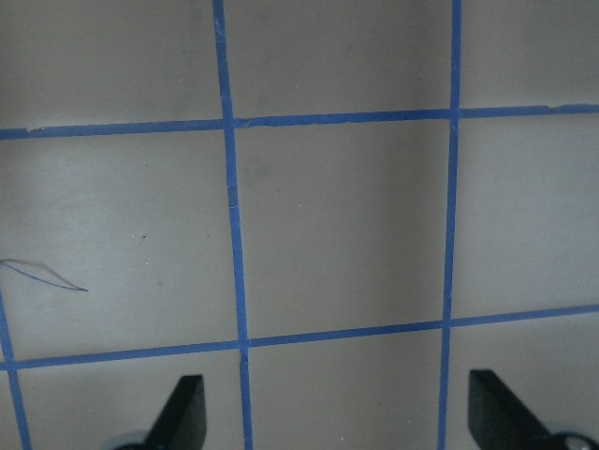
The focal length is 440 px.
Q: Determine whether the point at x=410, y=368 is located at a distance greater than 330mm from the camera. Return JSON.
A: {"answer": true}
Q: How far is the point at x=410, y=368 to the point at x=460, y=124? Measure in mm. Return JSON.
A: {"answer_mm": 289}
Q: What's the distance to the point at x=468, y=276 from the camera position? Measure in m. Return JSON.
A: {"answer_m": 0.507}
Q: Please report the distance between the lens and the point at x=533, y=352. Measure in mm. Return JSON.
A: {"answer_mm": 541}
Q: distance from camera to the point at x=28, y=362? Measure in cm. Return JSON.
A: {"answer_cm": 46.2}
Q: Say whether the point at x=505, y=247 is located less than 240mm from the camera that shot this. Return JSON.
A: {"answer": false}
